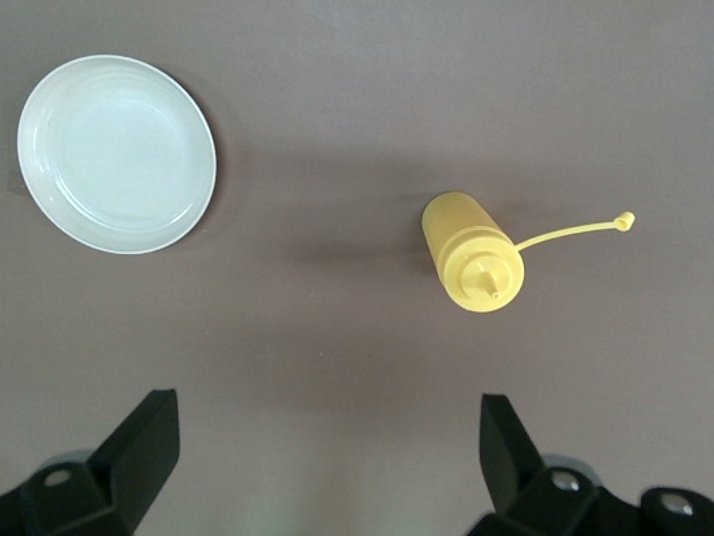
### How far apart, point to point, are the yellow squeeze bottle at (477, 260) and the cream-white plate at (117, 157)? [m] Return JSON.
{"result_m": 0.38}

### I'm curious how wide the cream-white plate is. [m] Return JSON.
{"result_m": 0.20}

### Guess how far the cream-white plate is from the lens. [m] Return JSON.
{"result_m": 0.53}

